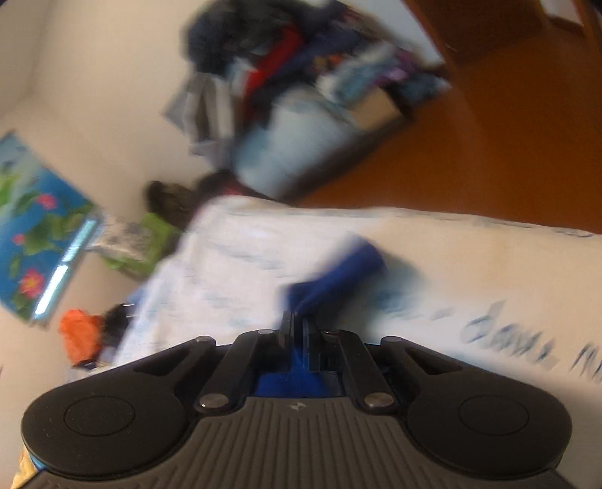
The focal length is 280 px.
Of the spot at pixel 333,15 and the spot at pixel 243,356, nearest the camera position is the spot at pixel 243,356.
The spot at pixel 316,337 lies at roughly 0.104 m from the camera.
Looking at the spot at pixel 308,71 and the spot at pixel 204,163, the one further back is the spot at pixel 204,163.
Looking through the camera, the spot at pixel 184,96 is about 1.652 m away.
